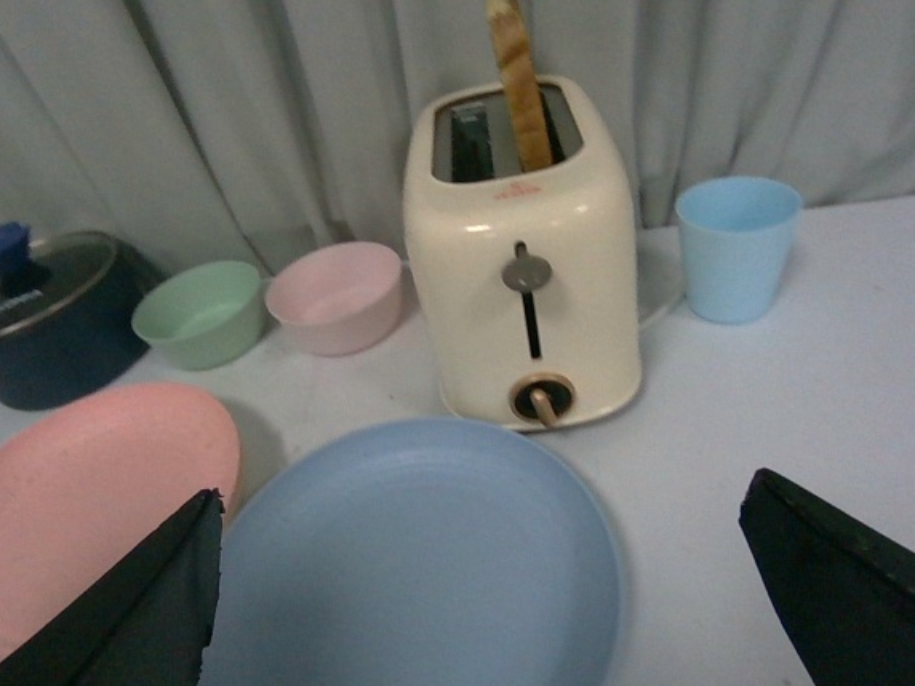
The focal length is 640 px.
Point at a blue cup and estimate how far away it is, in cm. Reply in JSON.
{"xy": [717, 234], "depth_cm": 40.3}
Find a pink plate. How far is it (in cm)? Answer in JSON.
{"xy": [71, 494], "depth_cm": 46.4}
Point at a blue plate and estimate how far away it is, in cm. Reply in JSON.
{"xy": [423, 574], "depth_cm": 35.1}
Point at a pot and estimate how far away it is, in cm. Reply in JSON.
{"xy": [35, 322], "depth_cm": 51.4}
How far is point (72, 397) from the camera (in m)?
0.565
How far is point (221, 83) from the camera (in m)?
0.503
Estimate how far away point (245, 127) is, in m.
0.527
